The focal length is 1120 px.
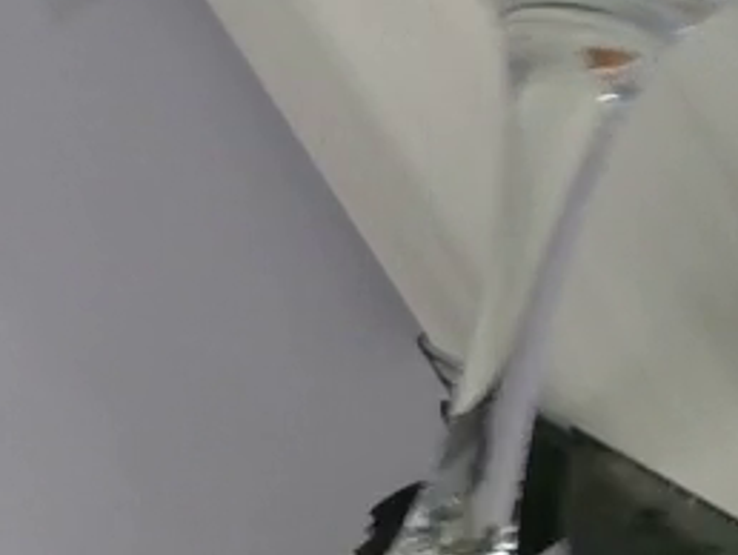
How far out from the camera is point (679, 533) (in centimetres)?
11.2

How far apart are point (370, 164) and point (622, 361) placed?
27.8 centimetres

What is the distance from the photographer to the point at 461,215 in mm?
573

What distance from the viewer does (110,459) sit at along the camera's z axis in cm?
96.3

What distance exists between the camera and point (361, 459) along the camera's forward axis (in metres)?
1.008

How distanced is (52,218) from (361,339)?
287 mm

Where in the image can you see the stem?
(519,278)

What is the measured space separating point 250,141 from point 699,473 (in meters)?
0.573

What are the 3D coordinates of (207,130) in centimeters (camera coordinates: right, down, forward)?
(-13.8, -12.4, 95.0)

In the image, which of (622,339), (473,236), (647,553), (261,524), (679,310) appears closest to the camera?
(647,553)

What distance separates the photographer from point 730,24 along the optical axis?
0.798 feet

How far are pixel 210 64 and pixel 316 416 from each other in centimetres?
31.9

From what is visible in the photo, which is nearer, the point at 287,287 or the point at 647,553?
the point at 647,553

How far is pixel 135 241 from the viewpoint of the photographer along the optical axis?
0.949 metres

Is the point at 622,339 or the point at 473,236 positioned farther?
the point at 473,236

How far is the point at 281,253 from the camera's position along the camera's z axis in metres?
0.974

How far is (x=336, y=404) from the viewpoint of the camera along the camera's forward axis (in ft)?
3.276

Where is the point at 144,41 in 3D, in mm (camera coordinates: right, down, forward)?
(-188, -197, 933)
